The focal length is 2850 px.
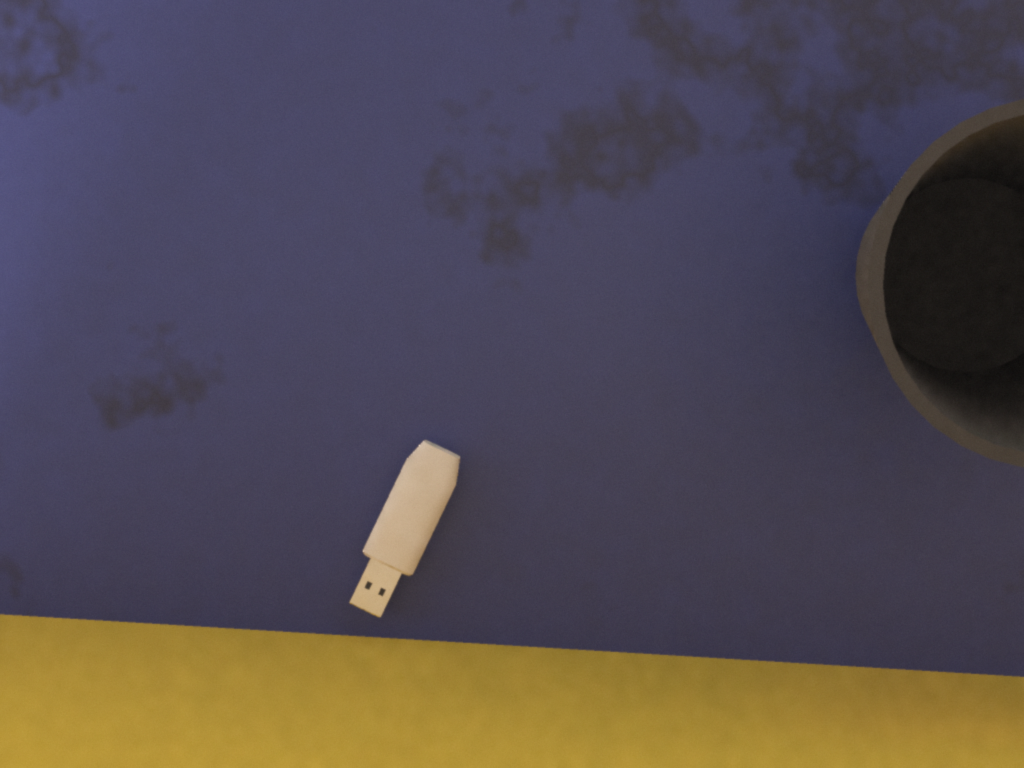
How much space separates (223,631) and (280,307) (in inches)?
3.06

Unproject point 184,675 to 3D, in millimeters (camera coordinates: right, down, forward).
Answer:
(-70, 62, 606)

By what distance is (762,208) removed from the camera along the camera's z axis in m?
0.674

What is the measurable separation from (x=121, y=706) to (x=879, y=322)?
16.8 cm

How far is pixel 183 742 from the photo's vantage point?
0.530 meters

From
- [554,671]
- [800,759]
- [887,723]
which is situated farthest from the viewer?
[554,671]

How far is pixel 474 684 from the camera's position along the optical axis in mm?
618

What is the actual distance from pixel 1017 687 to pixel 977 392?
7.3 centimetres

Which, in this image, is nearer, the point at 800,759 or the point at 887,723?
the point at 800,759

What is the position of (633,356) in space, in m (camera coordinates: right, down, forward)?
(0.029, -0.007, 0.675)

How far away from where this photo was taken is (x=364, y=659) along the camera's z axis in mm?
644

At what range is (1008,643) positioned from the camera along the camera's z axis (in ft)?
2.227

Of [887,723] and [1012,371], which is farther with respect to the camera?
[1012,371]

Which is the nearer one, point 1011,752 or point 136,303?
point 1011,752

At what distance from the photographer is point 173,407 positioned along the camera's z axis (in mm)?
676

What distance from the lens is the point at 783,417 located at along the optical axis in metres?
0.676

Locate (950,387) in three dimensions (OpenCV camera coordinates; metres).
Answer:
(0.098, 0.001, 0.638)

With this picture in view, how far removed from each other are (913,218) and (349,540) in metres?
0.153

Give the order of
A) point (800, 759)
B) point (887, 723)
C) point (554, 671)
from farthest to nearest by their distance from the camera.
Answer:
point (554, 671), point (887, 723), point (800, 759)

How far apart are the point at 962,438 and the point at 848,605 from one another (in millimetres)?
124

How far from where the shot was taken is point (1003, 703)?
2.089 ft

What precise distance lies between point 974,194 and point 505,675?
0.159 m

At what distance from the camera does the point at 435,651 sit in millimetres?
662
